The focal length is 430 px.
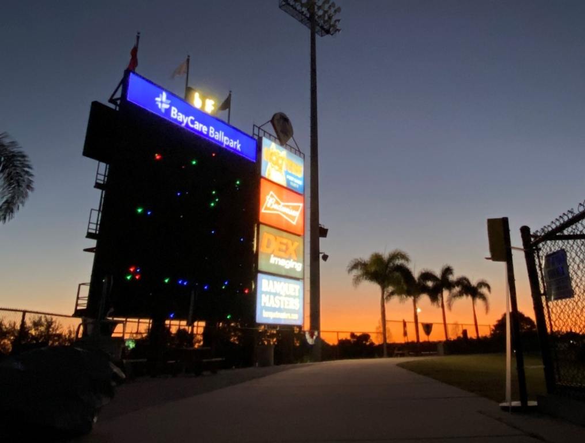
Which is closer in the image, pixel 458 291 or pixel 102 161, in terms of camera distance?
pixel 102 161

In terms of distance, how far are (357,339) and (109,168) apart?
20395mm

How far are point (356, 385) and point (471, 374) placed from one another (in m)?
3.76

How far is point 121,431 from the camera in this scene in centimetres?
482

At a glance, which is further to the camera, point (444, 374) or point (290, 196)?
point (290, 196)

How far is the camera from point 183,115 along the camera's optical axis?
2269 centimetres

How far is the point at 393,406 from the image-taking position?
20.1ft

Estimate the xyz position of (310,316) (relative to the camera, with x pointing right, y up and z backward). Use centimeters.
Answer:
(113, -595, -2666)

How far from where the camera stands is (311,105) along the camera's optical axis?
31344 mm

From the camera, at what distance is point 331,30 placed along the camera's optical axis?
36875 mm

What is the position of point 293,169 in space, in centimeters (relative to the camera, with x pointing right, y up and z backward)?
(10, 353, -2894)

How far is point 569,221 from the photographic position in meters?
4.69

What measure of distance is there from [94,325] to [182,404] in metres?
6.32

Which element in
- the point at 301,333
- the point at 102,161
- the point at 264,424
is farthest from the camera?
the point at 301,333

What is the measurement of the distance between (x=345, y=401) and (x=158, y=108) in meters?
18.0

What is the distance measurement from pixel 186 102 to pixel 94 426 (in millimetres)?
20369

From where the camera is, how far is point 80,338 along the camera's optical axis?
1027 cm

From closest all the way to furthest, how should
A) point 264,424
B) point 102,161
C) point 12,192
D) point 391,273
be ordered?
point 264,424 → point 12,192 → point 102,161 → point 391,273

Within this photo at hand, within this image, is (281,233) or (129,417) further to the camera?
(281,233)

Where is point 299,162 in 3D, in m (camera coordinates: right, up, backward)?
(0.46, 4.07, -29.72)

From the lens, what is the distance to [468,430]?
4559 millimetres

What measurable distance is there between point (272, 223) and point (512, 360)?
1392cm

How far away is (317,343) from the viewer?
25.0 m
